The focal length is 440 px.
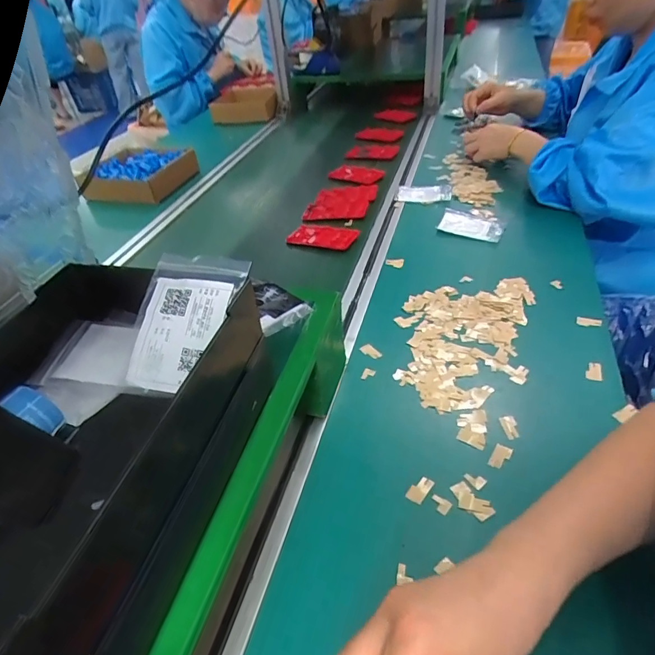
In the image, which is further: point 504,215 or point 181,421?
point 504,215

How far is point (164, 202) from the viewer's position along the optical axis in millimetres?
1019

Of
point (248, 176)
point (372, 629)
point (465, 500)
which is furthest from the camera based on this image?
point (248, 176)

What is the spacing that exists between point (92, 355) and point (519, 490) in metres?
0.377

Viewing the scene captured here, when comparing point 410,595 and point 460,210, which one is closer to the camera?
point 410,595

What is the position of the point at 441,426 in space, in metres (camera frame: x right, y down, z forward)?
(0.119, 0.103, 0.463)

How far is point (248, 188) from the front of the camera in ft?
3.507

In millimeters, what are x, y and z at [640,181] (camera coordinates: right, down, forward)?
(489, -228, 692)

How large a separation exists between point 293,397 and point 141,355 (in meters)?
0.140

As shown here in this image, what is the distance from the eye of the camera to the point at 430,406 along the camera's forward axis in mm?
482

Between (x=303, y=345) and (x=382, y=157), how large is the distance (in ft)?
2.494

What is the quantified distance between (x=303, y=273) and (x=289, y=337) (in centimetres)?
75.7

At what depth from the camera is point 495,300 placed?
1.956 ft

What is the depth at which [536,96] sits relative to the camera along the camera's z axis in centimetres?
100.2

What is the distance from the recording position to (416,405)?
48.6 cm

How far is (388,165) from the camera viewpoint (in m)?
0.978

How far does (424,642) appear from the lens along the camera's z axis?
8.62 inches

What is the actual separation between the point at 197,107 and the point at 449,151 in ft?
3.501

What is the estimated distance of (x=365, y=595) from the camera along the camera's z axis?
405mm

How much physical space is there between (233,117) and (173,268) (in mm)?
1209

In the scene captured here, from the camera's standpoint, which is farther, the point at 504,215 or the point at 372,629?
the point at 504,215

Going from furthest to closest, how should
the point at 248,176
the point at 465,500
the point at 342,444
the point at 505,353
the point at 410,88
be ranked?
the point at 410,88 > the point at 248,176 > the point at 505,353 > the point at 342,444 > the point at 465,500

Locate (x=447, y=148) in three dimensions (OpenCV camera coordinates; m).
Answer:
(0.281, -0.418, 1.034)
